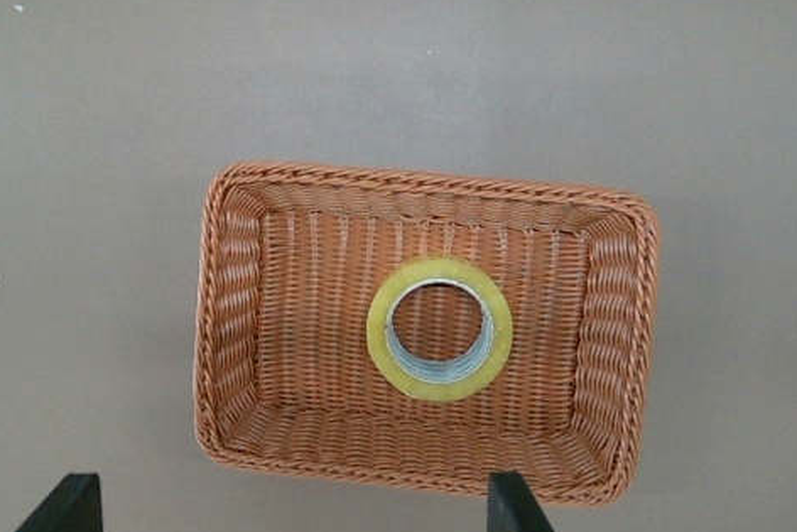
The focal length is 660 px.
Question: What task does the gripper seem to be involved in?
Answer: It seems to be placing an item into a container or picking one out of it.

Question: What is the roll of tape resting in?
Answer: A woven basket

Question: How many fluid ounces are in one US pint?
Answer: 16 fluid ounces

Question: What left-right shift would put the TCP in line with the tape at (377,335)?
Answer: 40 mm right.

Question: How far forward of the tool tip is the tape at (377,335), along the tool axis?
Answer: Approx. 338 mm.

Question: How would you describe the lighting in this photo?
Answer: The lighting is fairly even and soft, with only faint shadows.

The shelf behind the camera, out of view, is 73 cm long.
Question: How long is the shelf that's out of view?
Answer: 73 cm

